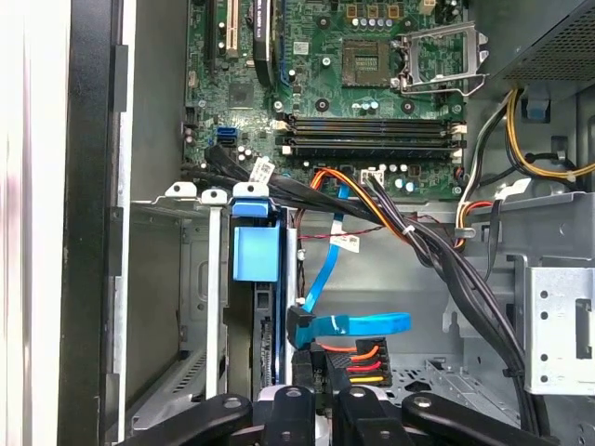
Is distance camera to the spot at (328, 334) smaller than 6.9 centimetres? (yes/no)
No.
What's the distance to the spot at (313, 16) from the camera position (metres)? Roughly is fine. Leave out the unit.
0.33
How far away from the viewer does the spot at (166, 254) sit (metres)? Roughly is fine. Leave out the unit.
0.29
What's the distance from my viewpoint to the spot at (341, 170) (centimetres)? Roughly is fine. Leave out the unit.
30
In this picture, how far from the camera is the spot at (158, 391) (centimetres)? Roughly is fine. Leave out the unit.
22
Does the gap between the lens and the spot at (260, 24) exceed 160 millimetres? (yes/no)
Yes.
